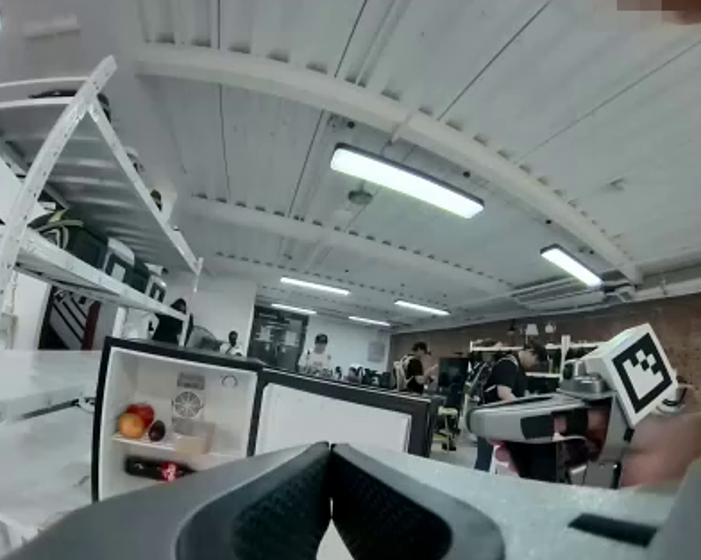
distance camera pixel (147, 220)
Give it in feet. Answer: The depth is 4.0 ft.
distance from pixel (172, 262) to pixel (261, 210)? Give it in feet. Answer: roughly 4.8 ft
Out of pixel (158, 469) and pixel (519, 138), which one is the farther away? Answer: I'd go with pixel (519, 138).
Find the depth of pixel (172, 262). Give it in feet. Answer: Estimated at 6.4 ft.
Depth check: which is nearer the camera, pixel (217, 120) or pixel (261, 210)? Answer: Pixel (217, 120), it seems.
